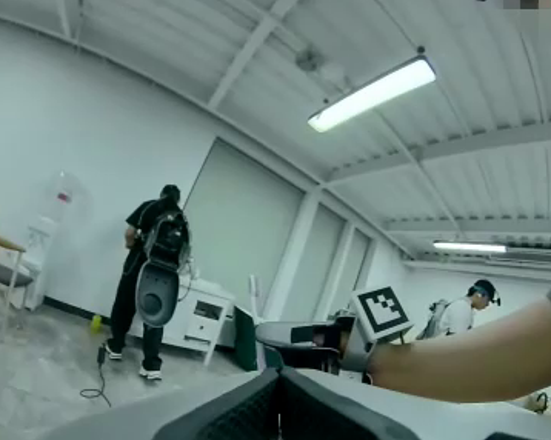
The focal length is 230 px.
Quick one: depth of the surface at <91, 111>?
210.3 cm
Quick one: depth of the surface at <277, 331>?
26.9 cm
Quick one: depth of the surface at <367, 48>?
158.5 cm
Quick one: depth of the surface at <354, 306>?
26.2 cm
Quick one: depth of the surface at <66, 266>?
187.3 cm
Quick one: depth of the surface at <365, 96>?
165.8 cm
